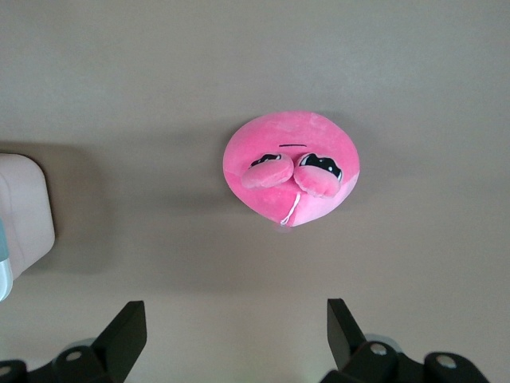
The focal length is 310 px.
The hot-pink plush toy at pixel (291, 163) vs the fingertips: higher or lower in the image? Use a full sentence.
In the image, the hot-pink plush toy at pixel (291, 163) appears higher than the fingertips.
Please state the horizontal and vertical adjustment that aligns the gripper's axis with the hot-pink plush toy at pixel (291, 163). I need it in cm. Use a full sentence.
The sideways and vertical offset from the gripper's axis to the hot-pink plush toy at pixel (291, 163) is 5.0 centimetres right and 7.1 centimetres up.
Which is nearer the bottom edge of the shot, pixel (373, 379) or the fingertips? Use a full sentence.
Pixel (373, 379) is nearer the bottom of the shot than the fingertips.
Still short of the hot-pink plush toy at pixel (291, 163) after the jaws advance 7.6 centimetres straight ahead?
Yes
